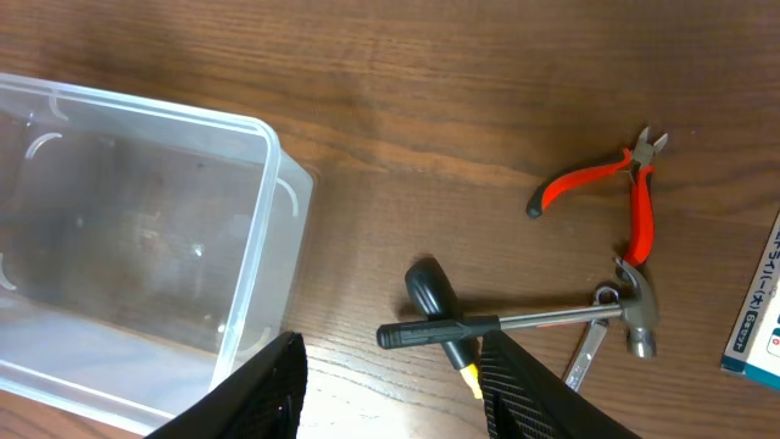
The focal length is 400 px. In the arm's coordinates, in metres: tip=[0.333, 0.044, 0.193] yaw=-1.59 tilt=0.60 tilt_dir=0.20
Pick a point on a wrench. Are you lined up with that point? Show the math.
Wrench: pixel (605, 294)
Where the gripper would land if lowered straight down: (426, 307)
Offset right in the image: about 0.124 m
Offset up in the image: about 0.009 m
Image right, in the arm's axes = (cos(yaw), sin(yaw)) = (cos(-1.59), sin(-1.59)) = (-0.019, -1.000)
Image up, in the arm's axes = (-sin(yaw), cos(yaw)) = (1.000, -0.019)
Move = offset right * image right + offset up * image up = 0.124 * (-0.019, -1.000) + 0.009 * (1.000, -0.019) = (0.007, -0.124) m
New position = tip + move = (0.333, 0.044) + (0.007, -0.124) = (0.340, -0.080) m
Length of the move = sqrt(0.007^2 + (-0.124)^2) = 0.124 m
Lined up (within 0.02 m)? 0.124 >= 0.02, so no
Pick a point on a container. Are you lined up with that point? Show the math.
Container: pixel (155, 189)
Where the gripper would land if lowered straight down: (426, 307)
Offset right in the image: about -0.234 m
Offset up in the image: about 0.096 m
Image right, in the arm's axes = (cos(yaw), sin(yaw)) = (cos(-1.59), sin(-1.59)) = (-0.019, -1.000)
Image up, in the arm's axes = (-sin(yaw), cos(yaw)) = (1.000, -0.019)
Move = offset right * image right + offset up * image up = -0.234 * (-0.019, -1.000) + 0.096 * (1.000, -0.019) = (0.100, 0.232) m
New position = tip + move = (0.333, 0.044) + (0.100, 0.232) = (0.433, 0.276) m
Length of the move = sqrt(0.100^2 + 0.232^2) = 0.253 m
Lined up (within 0.02 m)? 0.253 >= 0.02, so no
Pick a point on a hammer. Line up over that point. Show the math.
Hammer: pixel (635, 309)
Where the gripper would land if lowered straight down: (426, 307)
Offset right in the image: about 0.135 m
Offset up in the image: about 0.002 m
Image right, in the arm's axes = (cos(yaw), sin(yaw)) = (cos(-1.59), sin(-1.59)) = (-0.019, -1.000)
Image up, in the arm's axes = (-sin(yaw), cos(yaw)) = (1.000, -0.019)
Move = offset right * image right + offset up * image up = 0.135 * (-0.019, -1.000) + 0.002 * (1.000, -0.019) = (-0.001, -0.135) m
New position = tip + move = (0.333, 0.044) + (-0.001, -0.135) = (0.332, -0.091) m
Length of the move = sqrt((-0.001)^2 + (-0.135)^2) = 0.135 m
Lined up before moving (within 0.02 m)? 0.135 >= 0.02, so no
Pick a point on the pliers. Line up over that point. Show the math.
Pliers: pixel (631, 160)
Where the gripper would land if lowered straight down: (426, 307)
Offset right in the image: about 0.145 m
Offset up in the image: about 0.104 m
Image right, in the arm's axes = (cos(yaw), sin(yaw)) = (cos(-1.59), sin(-1.59)) = (-0.019, -1.000)
Image up, in the arm's axes = (-sin(yaw), cos(yaw)) = (1.000, -0.019)
Move = offset right * image right + offset up * image up = 0.145 * (-0.019, -1.000) + 0.104 * (1.000, -0.019) = (0.101, -0.147) m
New position = tip + move = (0.333, 0.044) + (0.101, -0.147) = (0.434, -0.103) m
Length of the move = sqrt(0.101^2 + (-0.147)^2) = 0.178 m
Lined up before moving (within 0.02 m)? 0.178 >= 0.02, so no
